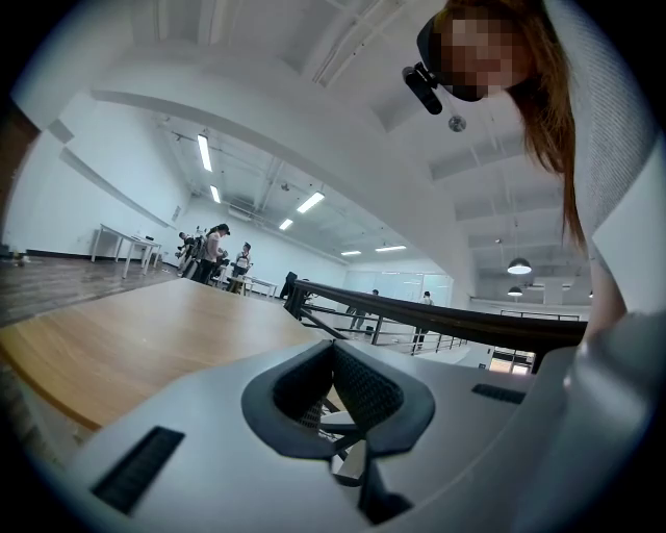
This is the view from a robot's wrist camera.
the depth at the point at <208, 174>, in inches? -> 160.7 in
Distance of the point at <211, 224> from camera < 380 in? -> Yes
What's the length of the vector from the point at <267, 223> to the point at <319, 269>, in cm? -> 298.9 cm
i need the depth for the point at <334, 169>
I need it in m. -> 1.718 m
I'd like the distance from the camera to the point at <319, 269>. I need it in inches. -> 261.9 in
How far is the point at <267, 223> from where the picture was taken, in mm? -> 6340 mm
